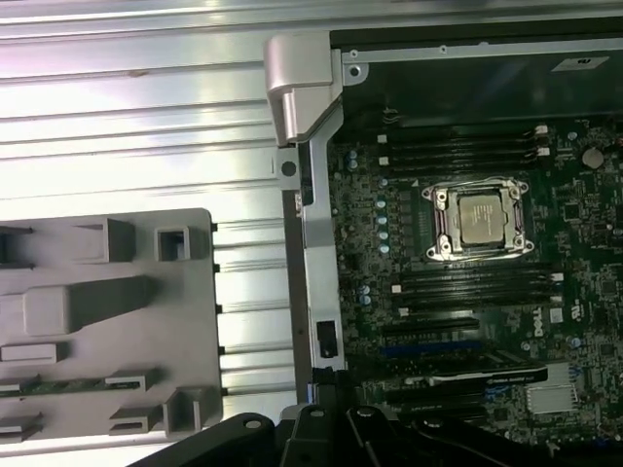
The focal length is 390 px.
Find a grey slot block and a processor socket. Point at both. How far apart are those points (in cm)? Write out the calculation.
Grey slot block: pixel (130, 420), depth: about 33.7 cm
Processor socket: pixel (479, 214), depth: about 35.4 cm
Gap in the image plane: about 36.4 cm
Depth gap = 35.4 - 33.7 = 1.7 cm
Straight-line distance = sqrt(gap in the image plane^2 + depth gap^2) = sqrt(36.4^2 + 1.7^2) = 36.4 cm
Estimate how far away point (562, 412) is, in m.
0.352
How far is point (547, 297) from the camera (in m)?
0.355
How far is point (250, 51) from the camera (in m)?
0.381
